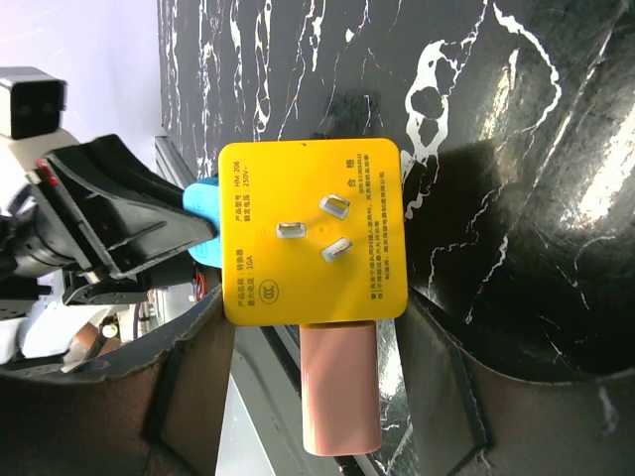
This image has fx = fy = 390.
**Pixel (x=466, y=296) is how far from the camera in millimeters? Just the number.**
144

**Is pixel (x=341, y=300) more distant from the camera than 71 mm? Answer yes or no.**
yes

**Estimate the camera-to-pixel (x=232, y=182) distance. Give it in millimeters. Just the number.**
124

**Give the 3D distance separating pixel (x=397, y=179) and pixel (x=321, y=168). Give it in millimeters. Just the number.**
24

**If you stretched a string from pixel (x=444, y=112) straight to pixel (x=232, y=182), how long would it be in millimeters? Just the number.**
81

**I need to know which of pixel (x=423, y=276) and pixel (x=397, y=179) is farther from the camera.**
pixel (x=423, y=276)

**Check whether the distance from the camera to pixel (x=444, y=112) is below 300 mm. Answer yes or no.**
yes

